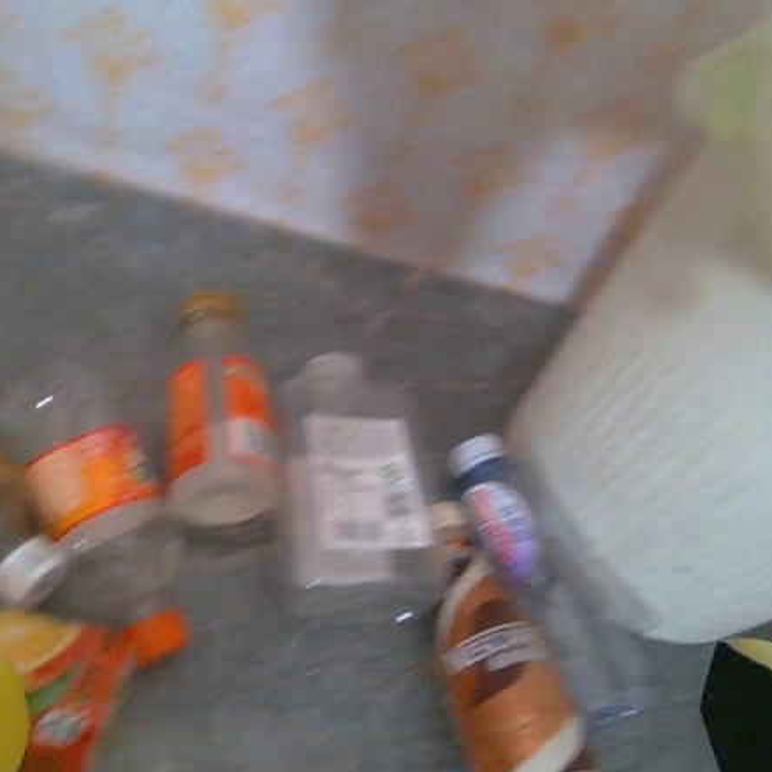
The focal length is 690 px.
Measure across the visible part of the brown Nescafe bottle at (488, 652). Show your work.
Actual size ≈ 5.5 cm
Edge pixels: (441, 673), (538, 630)
Size in pixels = √((538 − 441)² + (673 − 630)²) = 106 px
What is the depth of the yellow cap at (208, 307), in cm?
43.3
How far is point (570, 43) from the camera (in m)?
0.463
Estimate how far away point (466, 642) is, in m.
0.354
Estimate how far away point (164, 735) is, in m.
0.323
